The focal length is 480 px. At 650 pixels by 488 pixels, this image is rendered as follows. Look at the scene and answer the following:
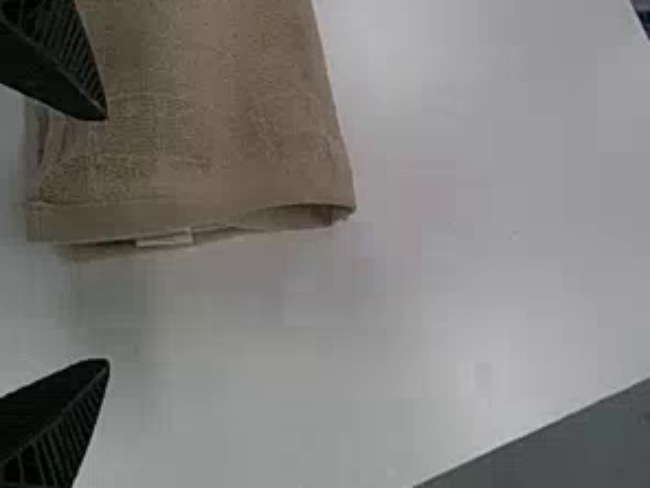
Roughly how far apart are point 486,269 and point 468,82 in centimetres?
14.5

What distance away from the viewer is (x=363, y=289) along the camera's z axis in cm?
28.0

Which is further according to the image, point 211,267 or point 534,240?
point 534,240

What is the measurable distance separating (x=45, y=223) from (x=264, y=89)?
12.3 cm

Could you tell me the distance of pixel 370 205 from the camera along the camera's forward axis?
298 millimetres

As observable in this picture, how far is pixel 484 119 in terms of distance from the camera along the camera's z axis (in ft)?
1.175

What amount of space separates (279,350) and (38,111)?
6.77 inches

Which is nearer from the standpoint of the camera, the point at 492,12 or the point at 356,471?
the point at 356,471

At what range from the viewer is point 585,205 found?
1.231 ft

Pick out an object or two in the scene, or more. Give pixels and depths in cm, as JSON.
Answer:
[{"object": "towel", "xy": [198, 108], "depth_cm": 22.1}]

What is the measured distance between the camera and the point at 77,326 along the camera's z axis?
216 mm

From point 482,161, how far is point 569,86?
0.135m

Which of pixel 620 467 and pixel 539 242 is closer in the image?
pixel 539 242

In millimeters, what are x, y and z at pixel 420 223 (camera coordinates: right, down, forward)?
(60, -13, 309)

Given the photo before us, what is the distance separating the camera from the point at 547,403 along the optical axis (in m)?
0.309

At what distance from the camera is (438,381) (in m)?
0.283

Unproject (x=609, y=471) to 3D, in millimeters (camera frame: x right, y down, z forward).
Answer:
(831, 667, 1447)

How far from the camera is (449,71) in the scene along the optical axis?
35.8cm
